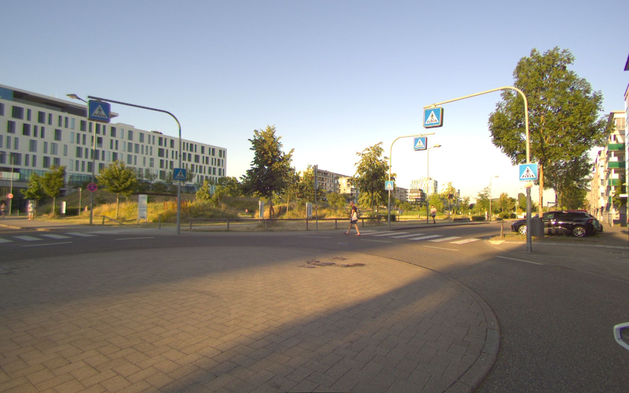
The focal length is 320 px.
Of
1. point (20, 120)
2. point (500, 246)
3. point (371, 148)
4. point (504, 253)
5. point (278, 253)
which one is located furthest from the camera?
point (20, 120)

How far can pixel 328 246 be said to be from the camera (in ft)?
36.0

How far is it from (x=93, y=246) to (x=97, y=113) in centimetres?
653

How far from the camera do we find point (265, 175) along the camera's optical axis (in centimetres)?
2225

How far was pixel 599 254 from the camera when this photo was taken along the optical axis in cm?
998

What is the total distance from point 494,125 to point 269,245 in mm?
13114

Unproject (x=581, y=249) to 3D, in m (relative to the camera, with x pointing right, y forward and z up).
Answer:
(9.35, 11.38, -1.71)

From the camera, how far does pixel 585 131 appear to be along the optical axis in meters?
15.2

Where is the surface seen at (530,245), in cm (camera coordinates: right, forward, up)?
(824, 1245, -174)

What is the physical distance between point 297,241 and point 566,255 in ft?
28.7

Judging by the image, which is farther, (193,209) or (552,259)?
(193,209)

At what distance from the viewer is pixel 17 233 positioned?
597 inches

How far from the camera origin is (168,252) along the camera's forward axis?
956cm

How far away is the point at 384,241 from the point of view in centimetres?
1290

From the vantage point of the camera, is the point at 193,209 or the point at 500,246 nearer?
the point at 500,246

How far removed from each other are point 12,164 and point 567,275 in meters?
102

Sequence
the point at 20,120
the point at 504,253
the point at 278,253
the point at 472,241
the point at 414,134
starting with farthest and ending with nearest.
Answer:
the point at 20,120 → the point at 414,134 → the point at 472,241 → the point at 504,253 → the point at 278,253

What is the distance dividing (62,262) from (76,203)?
65833mm

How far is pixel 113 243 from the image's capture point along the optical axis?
1153 cm

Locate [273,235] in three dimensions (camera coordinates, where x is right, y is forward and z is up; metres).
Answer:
(-1.98, 14.60, -1.62)

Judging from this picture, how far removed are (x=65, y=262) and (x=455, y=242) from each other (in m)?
13.1

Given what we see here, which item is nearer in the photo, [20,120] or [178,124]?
[178,124]

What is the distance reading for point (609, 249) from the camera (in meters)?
11.3
